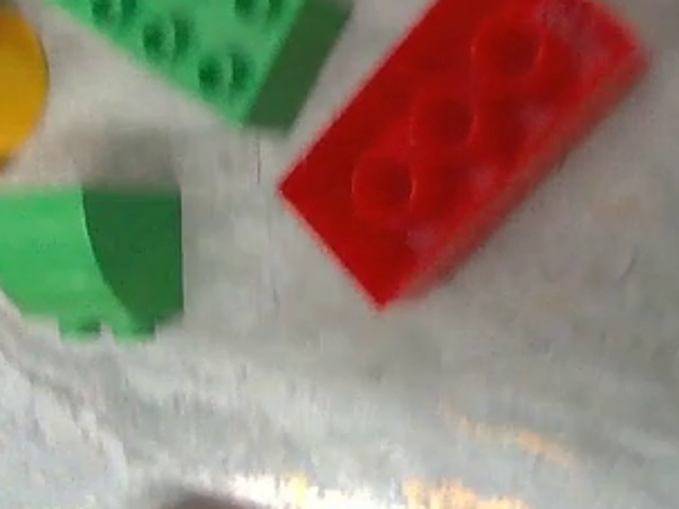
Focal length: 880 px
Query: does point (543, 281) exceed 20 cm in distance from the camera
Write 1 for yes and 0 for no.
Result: 0
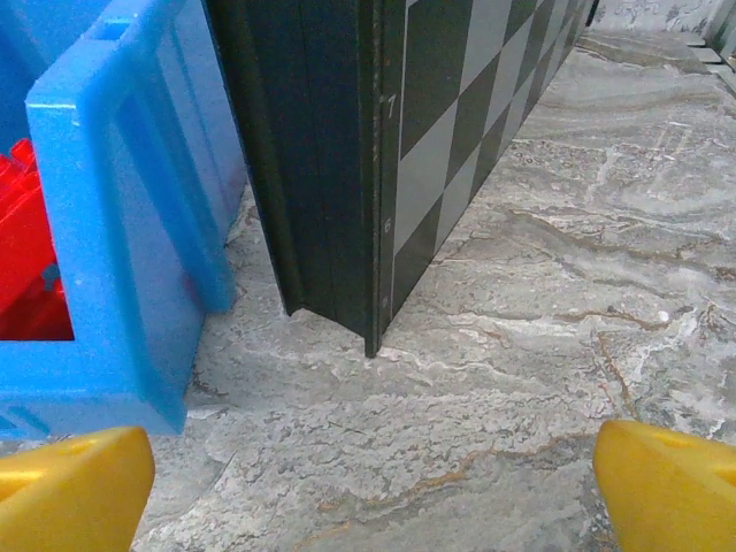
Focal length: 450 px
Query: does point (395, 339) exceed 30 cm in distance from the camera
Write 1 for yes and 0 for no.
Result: 0
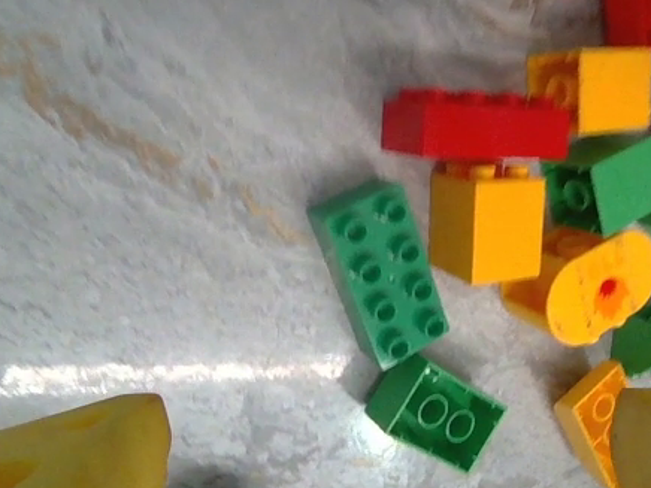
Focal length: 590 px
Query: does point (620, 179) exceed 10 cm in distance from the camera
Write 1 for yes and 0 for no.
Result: 1
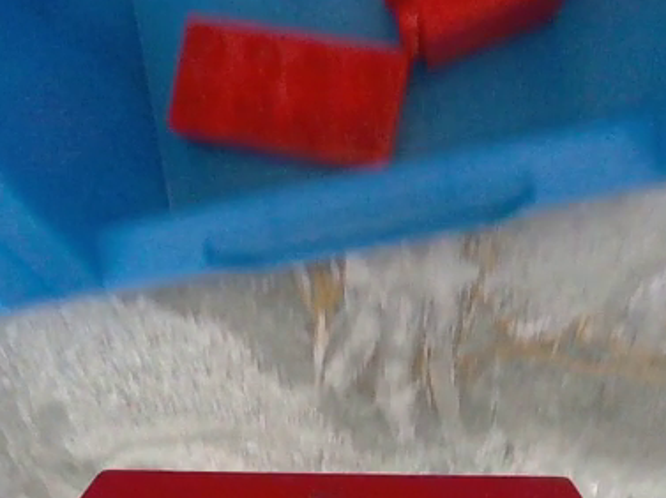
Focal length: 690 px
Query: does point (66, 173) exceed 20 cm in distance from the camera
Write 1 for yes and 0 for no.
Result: 0
